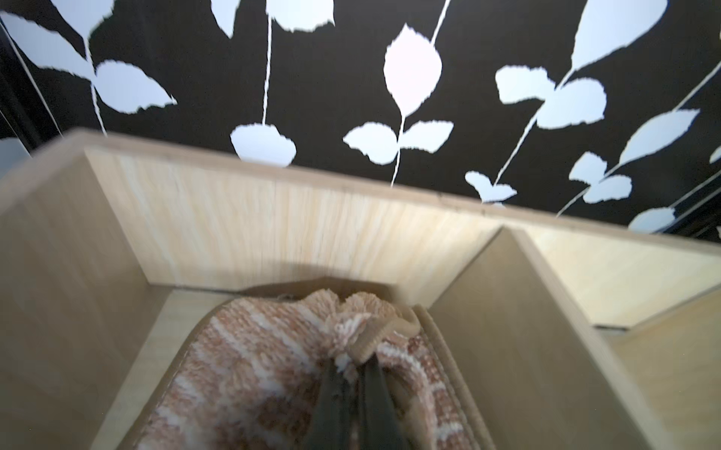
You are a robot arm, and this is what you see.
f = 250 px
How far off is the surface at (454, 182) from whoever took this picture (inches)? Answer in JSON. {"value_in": 17.1}
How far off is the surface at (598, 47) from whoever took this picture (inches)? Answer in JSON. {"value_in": 12.0}
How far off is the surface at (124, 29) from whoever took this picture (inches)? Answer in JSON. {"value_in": 11.3}
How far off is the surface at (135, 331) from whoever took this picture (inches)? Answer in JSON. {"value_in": 4.8}
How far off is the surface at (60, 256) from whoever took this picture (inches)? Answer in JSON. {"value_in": 3.4}
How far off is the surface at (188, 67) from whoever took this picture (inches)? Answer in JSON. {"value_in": 12.3}
